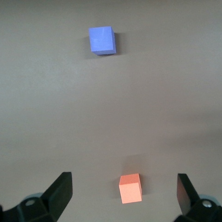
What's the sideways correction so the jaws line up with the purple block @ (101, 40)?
8.1cm to the left

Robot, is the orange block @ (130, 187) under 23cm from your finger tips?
No

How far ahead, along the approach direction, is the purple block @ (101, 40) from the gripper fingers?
Around 33.5cm

